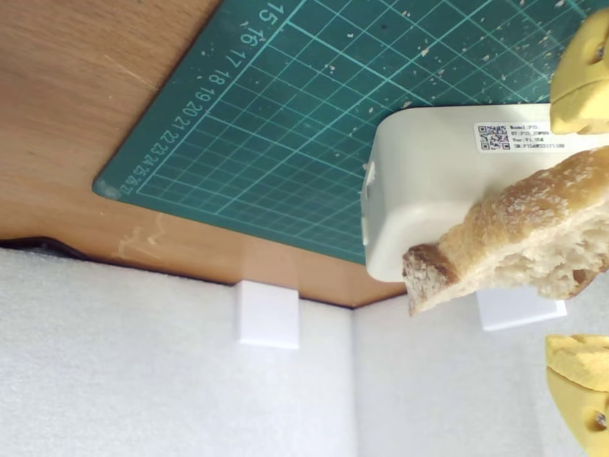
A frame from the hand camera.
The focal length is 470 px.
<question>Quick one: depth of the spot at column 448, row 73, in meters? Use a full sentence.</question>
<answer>The spot at column 448, row 73 lies at roughly 0.234 m from the camera.</answer>
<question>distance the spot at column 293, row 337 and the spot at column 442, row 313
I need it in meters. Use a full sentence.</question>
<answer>Measured in 3D, the distance from the spot at column 293, row 337 to the spot at column 442, row 313 is 0.167 m.</answer>
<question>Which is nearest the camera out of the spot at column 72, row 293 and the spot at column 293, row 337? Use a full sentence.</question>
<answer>Between the spot at column 293, row 337 and the spot at column 72, row 293, the nearer to the camera turns out to be the spot at column 72, row 293.</answer>
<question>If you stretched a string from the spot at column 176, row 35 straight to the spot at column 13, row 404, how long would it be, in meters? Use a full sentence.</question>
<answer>The 3D distance between the spot at column 176, row 35 and the spot at column 13, row 404 comes to 0.322 m.</answer>
